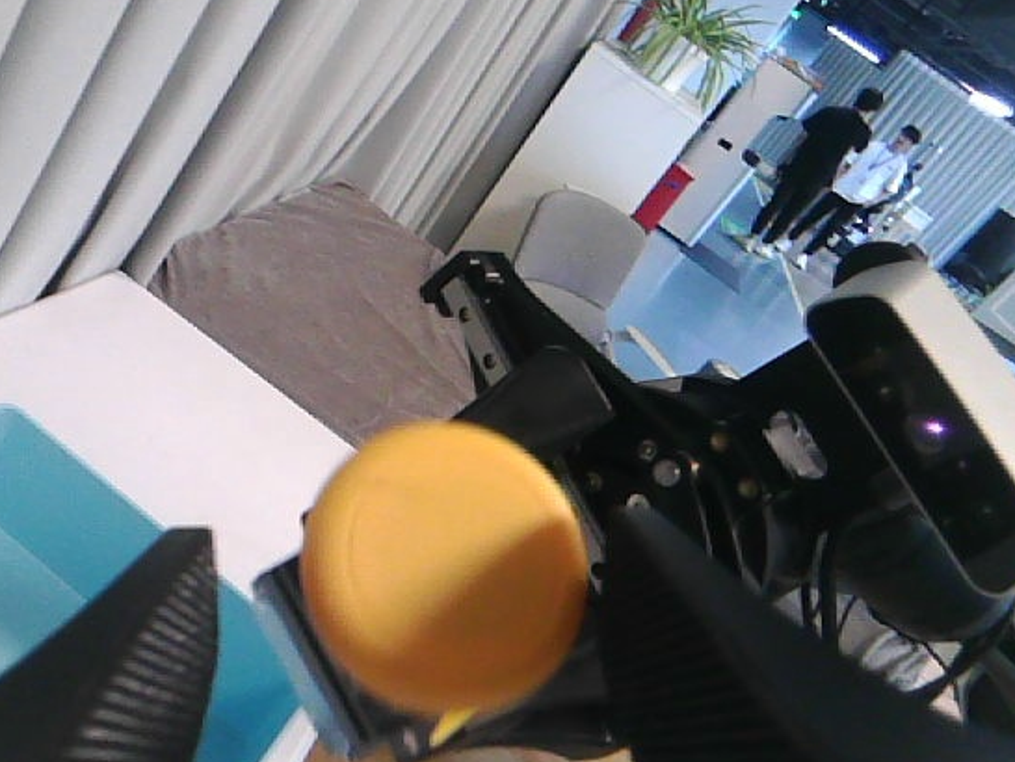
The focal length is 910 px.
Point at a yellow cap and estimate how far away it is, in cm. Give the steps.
Pixel: (445, 564)
Endpoints: (341, 467), (551, 677)
Size in pixels = sqrt((551 - 341)^2 + (677 - 467)^2) = 297 px
Real size ≈ 3.7 cm
Depth = focal length * real size / size in pixels = 910 * 3.7 / 297 = 11.3 cm
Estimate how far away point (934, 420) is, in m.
0.20
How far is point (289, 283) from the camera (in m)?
1.30
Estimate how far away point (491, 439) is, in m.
0.12
